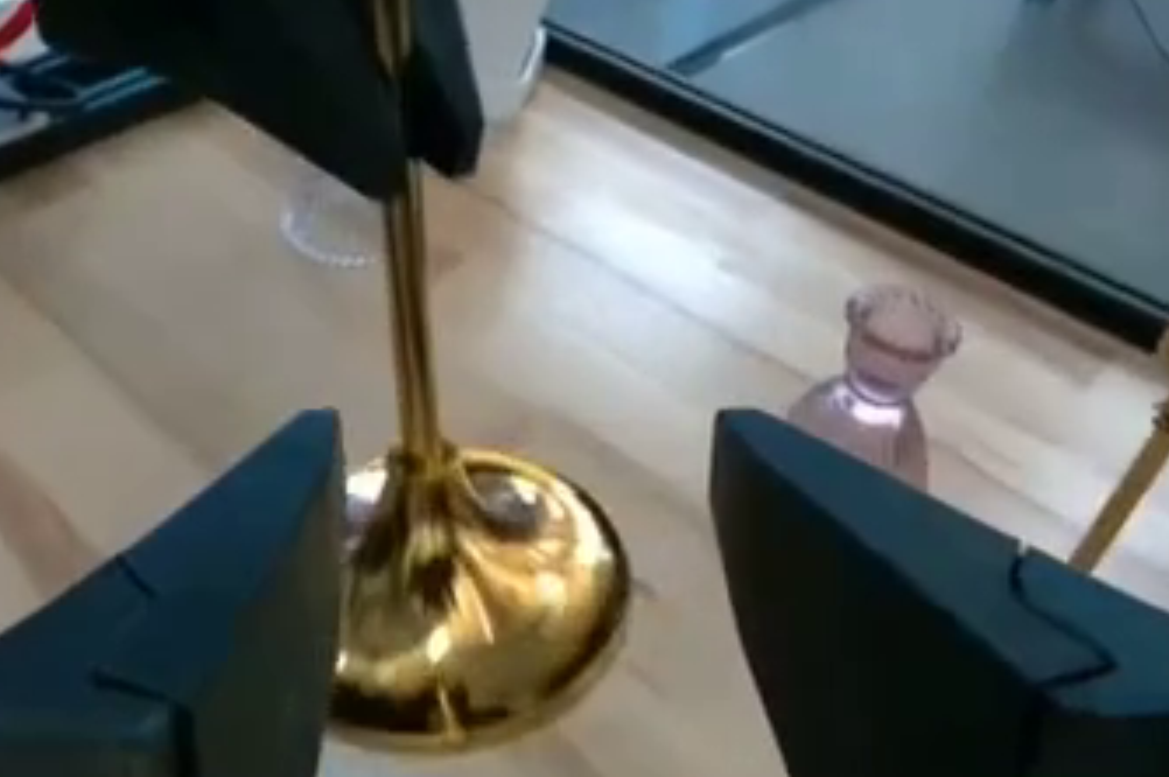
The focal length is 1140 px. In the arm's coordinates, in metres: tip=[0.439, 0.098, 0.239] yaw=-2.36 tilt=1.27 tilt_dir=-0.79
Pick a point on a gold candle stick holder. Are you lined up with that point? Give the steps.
Gold candle stick holder: at (477, 628)
Where the gripper would land if lowered straight down: (533, 730)
Error right in the image ~ -0.007 m
Error up in the image ~ 0.011 m
Image right, in the arm's axes = (cos(yaw), sin(yaw)) = (cos(-2.36), sin(-2.36)) = (-0.710, -0.704)
Image up, in the arm's axes = (-sin(yaw), cos(yaw)) = (0.704, -0.710)
Move = error right * image right + error up * image up = -0.007 * (-0.710, -0.704) + 0.011 * (0.704, -0.710) = (0.013, -0.003) m
New position = tip + move = (0.439, 0.098) + (0.013, -0.003) = (0.452, 0.095) m
Distance to move = sqrt(0.013**2 + (-0.003)**2) = 0.013 m
Lined up (within 0.02 m)? 0.013 < 0.02, so yes
